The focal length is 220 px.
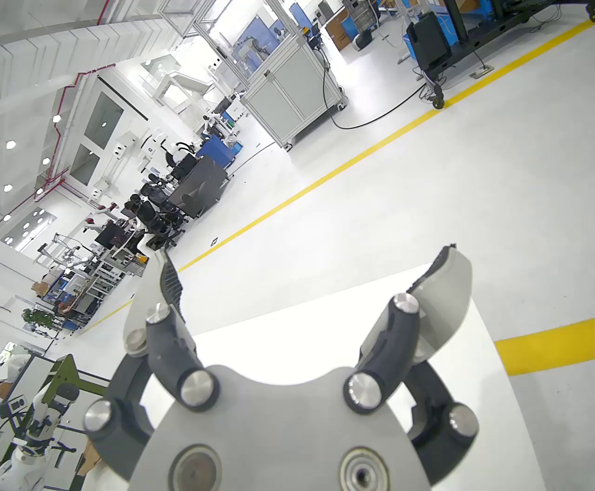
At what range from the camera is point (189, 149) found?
2.763m

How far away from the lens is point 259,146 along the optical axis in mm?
3577

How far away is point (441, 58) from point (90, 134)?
22.209 ft

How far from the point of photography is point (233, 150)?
3.544m

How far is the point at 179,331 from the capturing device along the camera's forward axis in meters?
0.071

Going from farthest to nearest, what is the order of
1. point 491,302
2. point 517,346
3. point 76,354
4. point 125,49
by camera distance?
point 125,49 → point 76,354 → point 491,302 → point 517,346

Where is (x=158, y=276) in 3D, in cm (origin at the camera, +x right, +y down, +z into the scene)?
(-5.9, 1.8, 9.4)

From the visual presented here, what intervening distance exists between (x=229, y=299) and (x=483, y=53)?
8.635 feet

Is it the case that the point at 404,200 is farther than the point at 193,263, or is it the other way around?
the point at 193,263

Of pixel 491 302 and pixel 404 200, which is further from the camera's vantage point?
pixel 404 200

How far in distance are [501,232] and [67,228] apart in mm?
6976

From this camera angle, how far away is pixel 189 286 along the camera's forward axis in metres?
2.202

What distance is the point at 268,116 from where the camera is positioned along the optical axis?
227.5 cm

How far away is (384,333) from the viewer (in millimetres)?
69

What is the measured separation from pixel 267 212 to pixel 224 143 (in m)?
1.963

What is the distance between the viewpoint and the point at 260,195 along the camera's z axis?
2501mm

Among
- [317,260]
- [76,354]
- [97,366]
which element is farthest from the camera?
[76,354]

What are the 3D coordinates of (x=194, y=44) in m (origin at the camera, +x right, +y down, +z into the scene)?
(-2.481, -4.695, 5.135)

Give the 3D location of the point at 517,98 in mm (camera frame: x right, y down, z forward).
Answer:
(1193, -723, 1049)

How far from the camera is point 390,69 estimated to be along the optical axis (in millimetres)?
2443

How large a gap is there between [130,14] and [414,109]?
5.820 m

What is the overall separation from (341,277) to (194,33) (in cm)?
225.4

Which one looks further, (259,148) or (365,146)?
(259,148)
